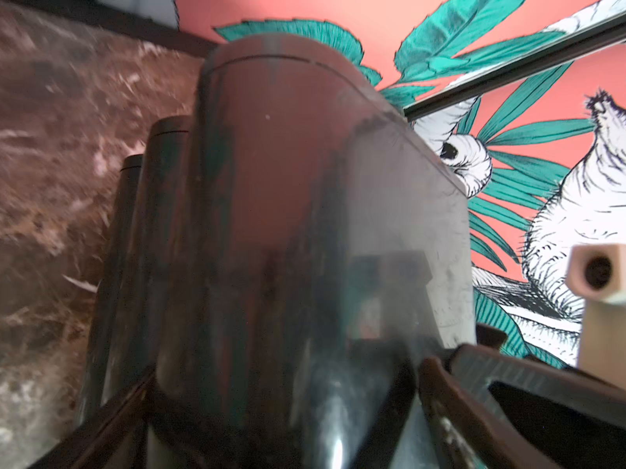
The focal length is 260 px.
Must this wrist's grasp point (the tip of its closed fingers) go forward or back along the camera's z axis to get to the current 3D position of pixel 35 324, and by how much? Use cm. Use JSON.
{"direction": "forward", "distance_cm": 5.3}

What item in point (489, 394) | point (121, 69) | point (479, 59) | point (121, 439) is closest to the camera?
point (121, 439)

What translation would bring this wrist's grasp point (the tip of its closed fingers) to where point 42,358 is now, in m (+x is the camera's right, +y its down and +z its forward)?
(-0.160, 0.025, 0.055)

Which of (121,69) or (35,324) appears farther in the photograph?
(121,69)

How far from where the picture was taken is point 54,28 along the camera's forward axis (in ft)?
0.537

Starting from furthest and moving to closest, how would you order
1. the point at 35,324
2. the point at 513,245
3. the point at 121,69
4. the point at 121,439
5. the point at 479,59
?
the point at 513,245, the point at 479,59, the point at 121,69, the point at 35,324, the point at 121,439

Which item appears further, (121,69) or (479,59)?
(479,59)

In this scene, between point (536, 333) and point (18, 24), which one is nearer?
point (18, 24)

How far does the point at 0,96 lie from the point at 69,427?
0.200 m

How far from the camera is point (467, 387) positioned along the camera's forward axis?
10.5cm

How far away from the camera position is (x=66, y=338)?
0.160 m

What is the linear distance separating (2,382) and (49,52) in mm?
198

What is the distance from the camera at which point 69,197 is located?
6.51 inches

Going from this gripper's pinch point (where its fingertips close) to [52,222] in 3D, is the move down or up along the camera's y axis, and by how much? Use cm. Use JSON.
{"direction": "up", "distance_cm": 5.5}

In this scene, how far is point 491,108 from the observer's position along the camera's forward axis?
0.604 metres

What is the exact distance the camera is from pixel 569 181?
0.553m

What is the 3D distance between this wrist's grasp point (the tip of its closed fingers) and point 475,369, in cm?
7.0

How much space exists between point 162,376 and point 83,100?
0.204 m

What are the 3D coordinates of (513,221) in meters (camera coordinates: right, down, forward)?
(0.439, -0.028, 0.621)

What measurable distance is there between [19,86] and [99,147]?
0.051 metres

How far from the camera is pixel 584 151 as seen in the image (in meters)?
0.532

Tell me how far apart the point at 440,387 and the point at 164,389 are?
8.3cm

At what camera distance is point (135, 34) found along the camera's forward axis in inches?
8.08

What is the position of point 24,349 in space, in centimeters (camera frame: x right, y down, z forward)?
(-17.5, 6.5, 14.5)

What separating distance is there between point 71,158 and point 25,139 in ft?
0.079

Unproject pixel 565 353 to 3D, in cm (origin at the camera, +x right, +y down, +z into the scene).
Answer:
(52.8, 23.6, 60.9)

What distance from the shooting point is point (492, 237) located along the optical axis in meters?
0.652
